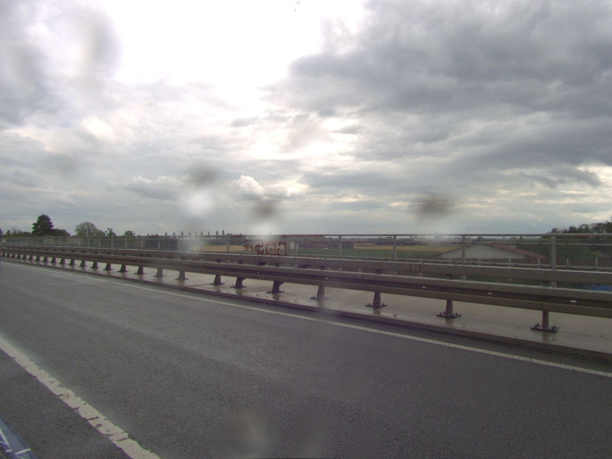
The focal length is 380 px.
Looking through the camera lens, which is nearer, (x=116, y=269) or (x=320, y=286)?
(x=320, y=286)

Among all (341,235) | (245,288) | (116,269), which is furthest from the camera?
(116,269)

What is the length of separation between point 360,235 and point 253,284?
3.37m

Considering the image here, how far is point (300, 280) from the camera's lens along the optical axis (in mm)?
7933

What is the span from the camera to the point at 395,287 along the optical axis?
6.51 metres

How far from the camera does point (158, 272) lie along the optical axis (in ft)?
39.9

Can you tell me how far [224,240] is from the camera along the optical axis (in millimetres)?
15142

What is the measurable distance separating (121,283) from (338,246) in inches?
258

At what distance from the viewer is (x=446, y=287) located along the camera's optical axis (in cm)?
601

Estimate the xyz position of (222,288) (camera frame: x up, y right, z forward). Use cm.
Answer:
(-143, -210, 946)

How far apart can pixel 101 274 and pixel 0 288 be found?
3.15 meters

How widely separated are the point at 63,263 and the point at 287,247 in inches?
1053

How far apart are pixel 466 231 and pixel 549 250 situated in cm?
166

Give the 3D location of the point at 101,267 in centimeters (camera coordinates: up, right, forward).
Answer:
(-157, -877, 1609)

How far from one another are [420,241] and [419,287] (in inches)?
152

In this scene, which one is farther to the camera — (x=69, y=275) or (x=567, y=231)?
(x=69, y=275)

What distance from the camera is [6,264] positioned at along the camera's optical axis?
16062 millimetres

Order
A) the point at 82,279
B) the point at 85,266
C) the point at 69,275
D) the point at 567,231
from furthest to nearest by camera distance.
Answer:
the point at 85,266
the point at 69,275
the point at 82,279
the point at 567,231

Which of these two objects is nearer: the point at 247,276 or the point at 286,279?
the point at 286,279

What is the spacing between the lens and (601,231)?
7567 mm

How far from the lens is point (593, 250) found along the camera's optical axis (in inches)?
301

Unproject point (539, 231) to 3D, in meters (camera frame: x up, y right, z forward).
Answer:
(-0.04, 4.90, 8.19)

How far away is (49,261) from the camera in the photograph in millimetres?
20936
